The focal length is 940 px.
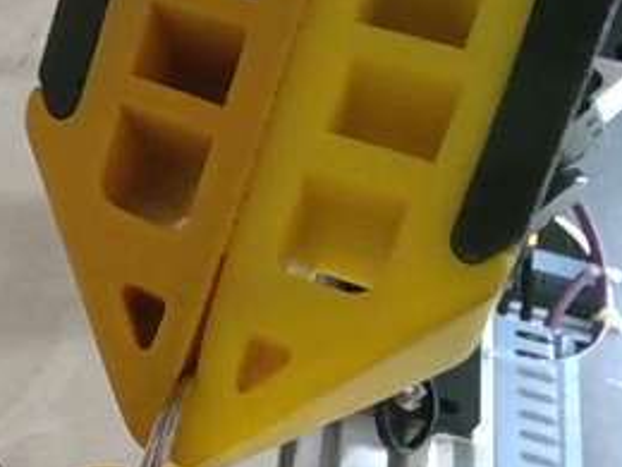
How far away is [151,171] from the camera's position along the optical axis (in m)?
0.099

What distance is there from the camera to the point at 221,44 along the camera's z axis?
92 mm

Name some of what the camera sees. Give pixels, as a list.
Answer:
- thin keyring (154, 451)

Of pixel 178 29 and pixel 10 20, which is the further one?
pixel 10 20

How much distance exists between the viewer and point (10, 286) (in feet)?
1.403

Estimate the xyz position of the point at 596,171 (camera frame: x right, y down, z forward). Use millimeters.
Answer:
(161, -37, 578)

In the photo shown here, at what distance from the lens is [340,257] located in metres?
0.098

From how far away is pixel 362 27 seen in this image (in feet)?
0.286

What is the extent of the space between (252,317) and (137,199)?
0.018 metres

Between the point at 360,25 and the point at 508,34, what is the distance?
0.013 metres

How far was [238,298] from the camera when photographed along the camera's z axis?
9.0 cm

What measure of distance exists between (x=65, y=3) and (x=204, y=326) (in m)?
0.035

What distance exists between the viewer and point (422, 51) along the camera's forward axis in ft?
0.283

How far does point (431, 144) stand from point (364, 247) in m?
0.012

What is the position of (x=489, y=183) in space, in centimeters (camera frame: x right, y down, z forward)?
(1.5, -0.5, 8.6)

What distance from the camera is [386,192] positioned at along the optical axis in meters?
0.087

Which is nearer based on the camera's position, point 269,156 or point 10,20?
point 269,156
